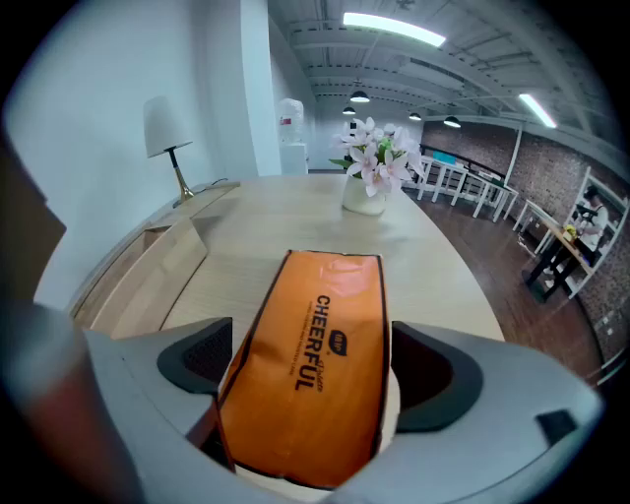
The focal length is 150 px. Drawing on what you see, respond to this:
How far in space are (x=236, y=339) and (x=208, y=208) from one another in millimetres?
419

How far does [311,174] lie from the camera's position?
1.995ft

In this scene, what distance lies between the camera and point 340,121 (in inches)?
155.35

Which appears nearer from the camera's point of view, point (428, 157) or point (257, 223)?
point (257, 223)

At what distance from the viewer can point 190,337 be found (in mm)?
59

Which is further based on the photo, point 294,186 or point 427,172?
point 427,172

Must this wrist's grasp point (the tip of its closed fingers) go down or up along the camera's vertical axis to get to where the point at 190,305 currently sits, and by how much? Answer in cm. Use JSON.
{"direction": "down", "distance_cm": 2.3}

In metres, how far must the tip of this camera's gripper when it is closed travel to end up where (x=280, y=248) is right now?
0.157

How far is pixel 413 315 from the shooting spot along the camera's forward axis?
0.488 feet

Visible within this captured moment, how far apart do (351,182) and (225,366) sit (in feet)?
1.166

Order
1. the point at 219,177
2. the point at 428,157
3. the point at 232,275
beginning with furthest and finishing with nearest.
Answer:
the point at 428,157 → the point at 219,177 → the point at 232,275

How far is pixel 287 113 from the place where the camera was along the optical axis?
45.36 inches

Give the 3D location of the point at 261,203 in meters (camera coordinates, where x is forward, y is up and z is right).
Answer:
(0.392, 0.130, -0.145)

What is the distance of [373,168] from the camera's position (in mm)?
235

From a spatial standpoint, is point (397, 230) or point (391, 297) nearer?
point (391, 297)

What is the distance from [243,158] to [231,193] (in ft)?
1.951

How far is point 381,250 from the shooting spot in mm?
235

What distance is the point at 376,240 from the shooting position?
0.255 meters

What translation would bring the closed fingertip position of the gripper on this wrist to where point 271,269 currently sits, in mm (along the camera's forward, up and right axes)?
(105, 25, -55)

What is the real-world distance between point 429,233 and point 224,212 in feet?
1.647

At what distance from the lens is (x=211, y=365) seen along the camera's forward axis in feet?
0.206

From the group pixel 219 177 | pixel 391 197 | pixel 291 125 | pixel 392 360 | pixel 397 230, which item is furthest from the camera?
pixel 291 125

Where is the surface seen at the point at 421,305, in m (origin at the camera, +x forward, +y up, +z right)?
(0.157, -0.070, 0.136)

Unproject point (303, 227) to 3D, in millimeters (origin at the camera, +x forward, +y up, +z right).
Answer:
(290, 44, -19)

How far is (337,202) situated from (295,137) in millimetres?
1452

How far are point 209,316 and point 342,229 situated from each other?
255mm

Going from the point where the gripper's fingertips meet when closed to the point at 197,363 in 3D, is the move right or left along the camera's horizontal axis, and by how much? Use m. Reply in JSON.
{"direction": "left", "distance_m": 0.051}
